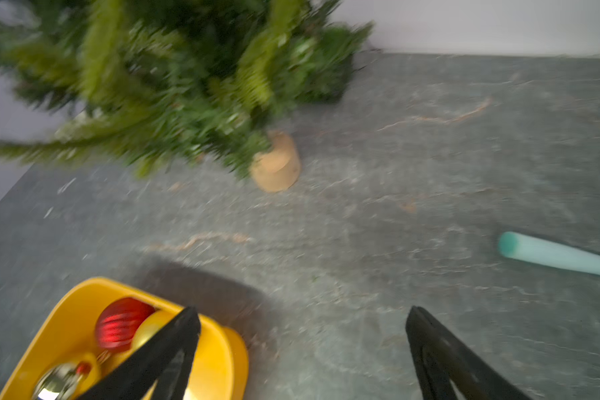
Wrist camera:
Moving sideways, through which edge could the yellow tray near (64, 338) leave the frame after the shorter trip: left or right?
left
Would a person facing the camera need to reach to their left to get the yellow tray near (64, 338)?
no
With columns numbered from the right edge, is the column shift that would bring the red bauble to the centre positive or negative?
negative
